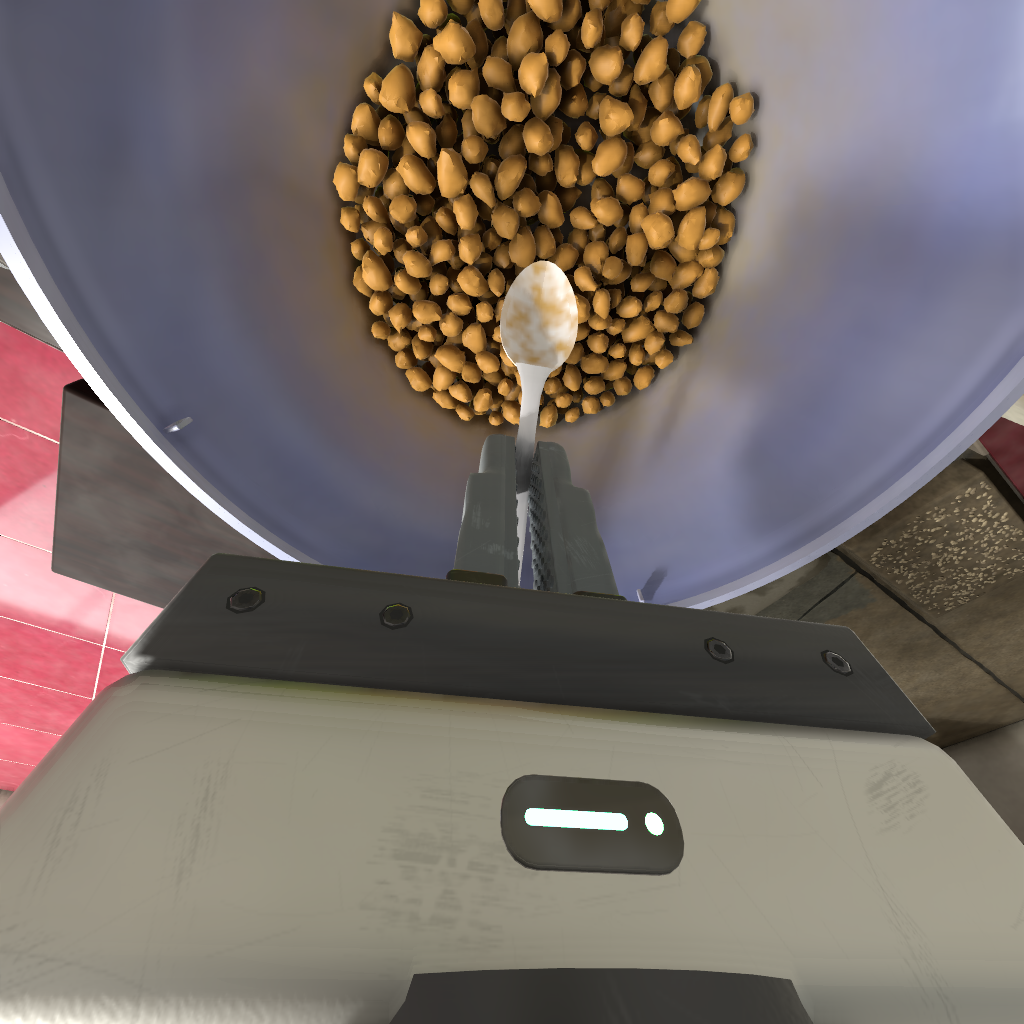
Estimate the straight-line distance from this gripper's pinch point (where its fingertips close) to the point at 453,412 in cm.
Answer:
9.5

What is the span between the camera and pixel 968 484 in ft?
2.24

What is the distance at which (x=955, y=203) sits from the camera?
11.1cm

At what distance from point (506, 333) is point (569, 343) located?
0.97 inches

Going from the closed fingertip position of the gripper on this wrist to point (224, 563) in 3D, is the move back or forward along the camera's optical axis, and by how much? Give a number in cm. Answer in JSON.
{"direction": "back", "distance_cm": 9.0}

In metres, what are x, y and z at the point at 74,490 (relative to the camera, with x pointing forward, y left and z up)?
(0.376, 0.405, 0.020)

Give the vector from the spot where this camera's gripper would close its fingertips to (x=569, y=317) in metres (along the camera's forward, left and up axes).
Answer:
(0.007, -0.019, 0.057)

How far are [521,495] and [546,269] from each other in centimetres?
8.9

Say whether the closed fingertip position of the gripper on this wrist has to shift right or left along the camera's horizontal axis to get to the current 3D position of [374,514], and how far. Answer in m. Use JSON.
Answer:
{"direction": "left", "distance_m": 0.059}

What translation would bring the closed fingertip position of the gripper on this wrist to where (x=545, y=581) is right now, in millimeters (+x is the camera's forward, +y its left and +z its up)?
(-52, -5, -36)

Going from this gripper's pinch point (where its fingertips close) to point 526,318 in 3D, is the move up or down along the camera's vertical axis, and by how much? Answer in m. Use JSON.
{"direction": "up", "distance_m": 0.058}

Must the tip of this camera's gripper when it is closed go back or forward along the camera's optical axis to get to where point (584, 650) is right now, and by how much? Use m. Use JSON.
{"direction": "back", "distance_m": 0.092}

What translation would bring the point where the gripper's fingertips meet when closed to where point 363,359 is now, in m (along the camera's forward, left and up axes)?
(0.042, 0.074, 0.054)

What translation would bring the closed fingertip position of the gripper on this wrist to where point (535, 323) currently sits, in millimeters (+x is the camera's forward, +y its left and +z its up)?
(10, -6, 57)

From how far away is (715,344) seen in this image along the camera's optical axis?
196 millimetres

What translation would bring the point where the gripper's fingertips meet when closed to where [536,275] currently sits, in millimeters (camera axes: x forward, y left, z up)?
(7, -6, 73)

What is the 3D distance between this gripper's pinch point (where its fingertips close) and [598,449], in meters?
0.08

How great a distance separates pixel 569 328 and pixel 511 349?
25 millimetres

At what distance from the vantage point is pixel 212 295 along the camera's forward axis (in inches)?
4.92

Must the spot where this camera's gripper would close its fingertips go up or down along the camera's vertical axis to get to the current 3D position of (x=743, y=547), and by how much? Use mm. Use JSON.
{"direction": "down", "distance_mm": 32}
